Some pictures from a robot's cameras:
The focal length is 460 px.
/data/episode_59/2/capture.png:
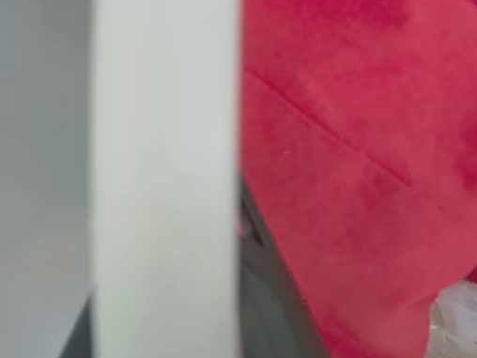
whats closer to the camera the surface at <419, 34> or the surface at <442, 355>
the surface at <419, 34>
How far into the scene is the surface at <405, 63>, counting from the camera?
11.3 cm
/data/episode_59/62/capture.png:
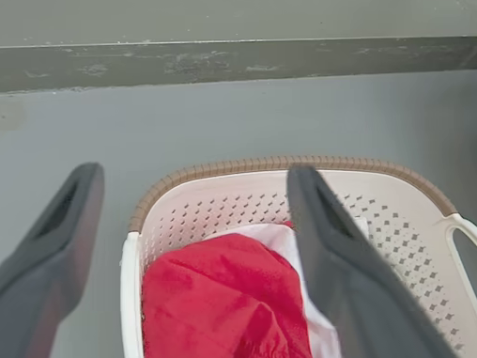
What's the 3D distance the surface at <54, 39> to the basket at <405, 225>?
43.2 cm
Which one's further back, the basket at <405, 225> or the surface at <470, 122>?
the surface at <470, 122>
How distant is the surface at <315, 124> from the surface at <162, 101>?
20.8 cm
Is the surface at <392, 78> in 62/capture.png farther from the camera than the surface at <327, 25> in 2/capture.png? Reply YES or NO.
YES
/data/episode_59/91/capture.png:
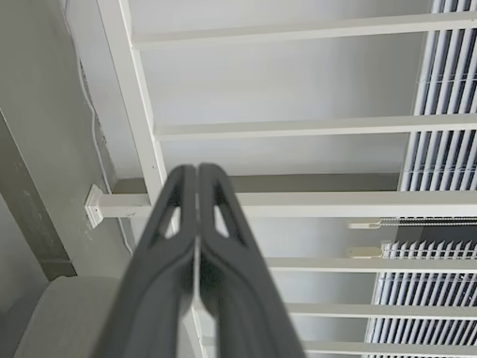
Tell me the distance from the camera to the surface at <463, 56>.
80.8 cm
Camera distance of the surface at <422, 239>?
116.0 cm
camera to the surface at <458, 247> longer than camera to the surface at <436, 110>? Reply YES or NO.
YES
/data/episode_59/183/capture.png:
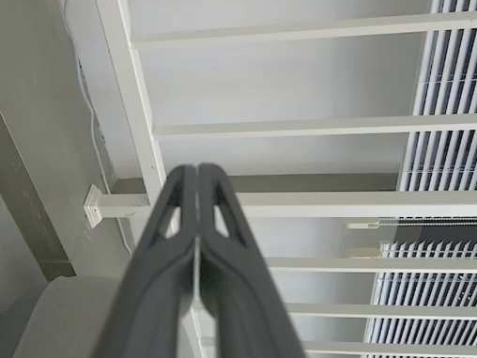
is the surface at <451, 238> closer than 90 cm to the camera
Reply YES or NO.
NO
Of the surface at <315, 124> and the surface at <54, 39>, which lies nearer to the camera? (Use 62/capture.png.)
the surface at <54, 39>
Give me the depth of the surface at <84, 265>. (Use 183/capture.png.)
100.4 cm
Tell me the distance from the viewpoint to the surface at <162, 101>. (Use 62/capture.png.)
59.5 cm
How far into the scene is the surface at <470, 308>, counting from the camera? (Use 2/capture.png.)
19.5 cm
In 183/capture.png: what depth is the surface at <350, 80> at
103.4 cm
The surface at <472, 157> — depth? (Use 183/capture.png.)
96.4 cm
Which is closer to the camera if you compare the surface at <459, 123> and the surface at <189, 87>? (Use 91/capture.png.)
the surface at <459, 123>
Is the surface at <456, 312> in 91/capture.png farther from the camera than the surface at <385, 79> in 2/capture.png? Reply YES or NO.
YES
